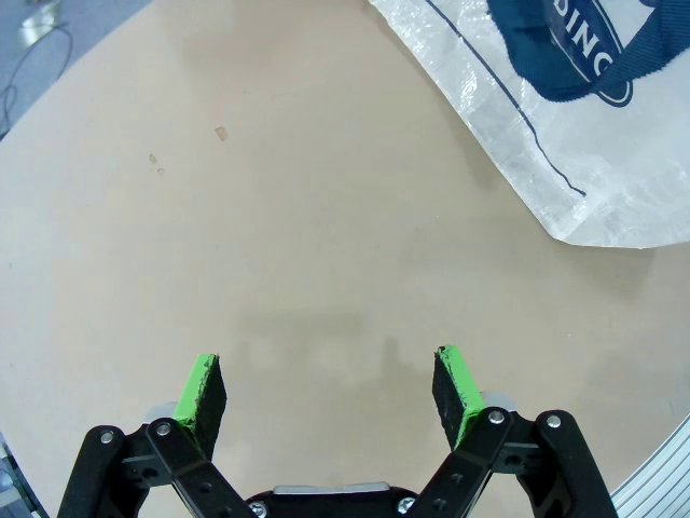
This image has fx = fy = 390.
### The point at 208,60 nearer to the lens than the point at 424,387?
nope

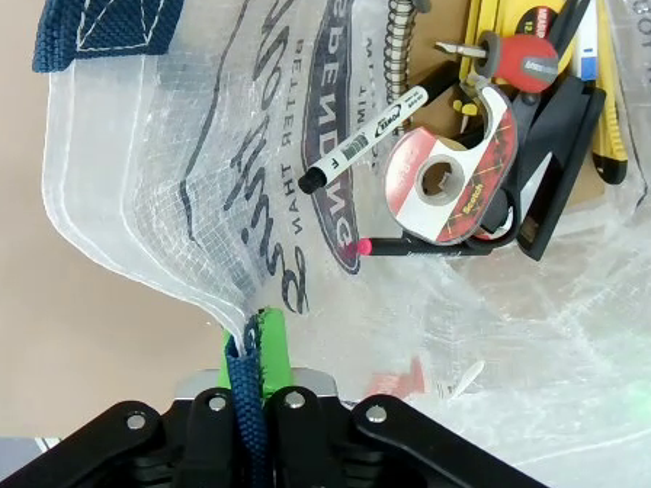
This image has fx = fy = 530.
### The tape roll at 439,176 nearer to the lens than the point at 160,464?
nope

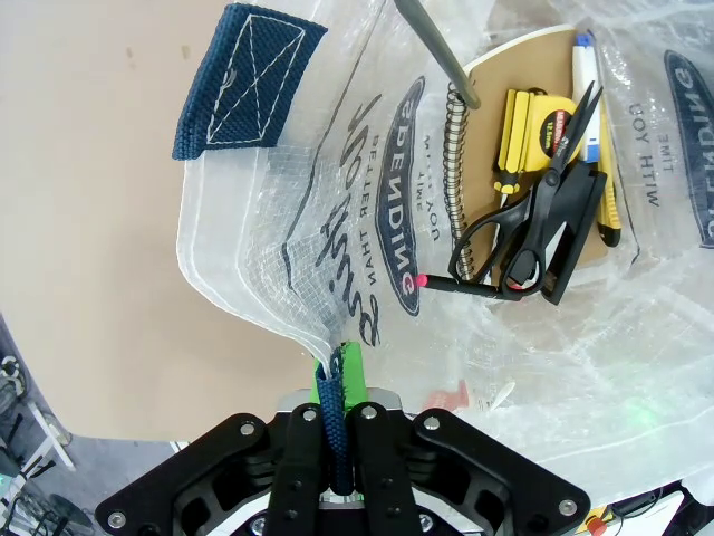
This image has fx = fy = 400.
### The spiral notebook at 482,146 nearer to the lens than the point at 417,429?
nope

